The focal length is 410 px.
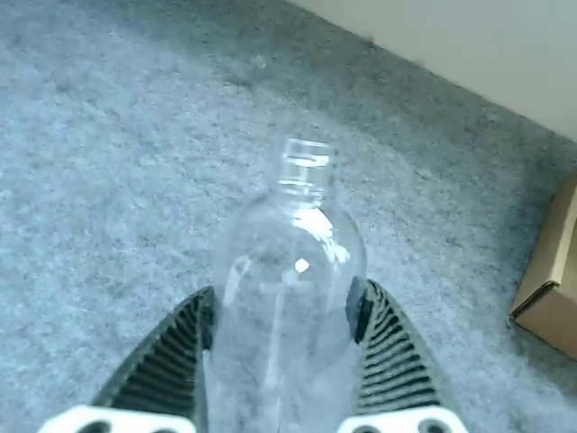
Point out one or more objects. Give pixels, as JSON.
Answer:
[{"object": "clear bottle", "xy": [294, 298]}]

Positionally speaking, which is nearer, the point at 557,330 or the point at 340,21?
the point at 557,330

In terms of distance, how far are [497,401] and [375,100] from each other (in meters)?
0.27

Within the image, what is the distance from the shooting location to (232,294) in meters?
0.12

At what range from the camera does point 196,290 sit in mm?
219

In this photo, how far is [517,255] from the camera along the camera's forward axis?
10.97 inches

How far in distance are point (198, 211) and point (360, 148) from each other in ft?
0.47

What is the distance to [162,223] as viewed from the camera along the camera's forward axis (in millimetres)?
244

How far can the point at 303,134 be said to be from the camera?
32.7cm

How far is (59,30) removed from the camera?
36.9 cm

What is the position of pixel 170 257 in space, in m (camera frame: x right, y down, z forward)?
(-0.073, 0.023, 0.230)

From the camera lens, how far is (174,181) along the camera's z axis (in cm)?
26.8

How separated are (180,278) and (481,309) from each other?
177mm

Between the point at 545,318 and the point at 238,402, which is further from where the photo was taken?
the point at 545,318

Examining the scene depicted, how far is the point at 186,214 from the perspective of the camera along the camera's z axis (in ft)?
0.83

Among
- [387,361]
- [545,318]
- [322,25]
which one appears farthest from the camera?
[322,25]

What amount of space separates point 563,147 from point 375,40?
22.9cm

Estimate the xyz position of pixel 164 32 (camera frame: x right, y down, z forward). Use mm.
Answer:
(-132, -179, 398)
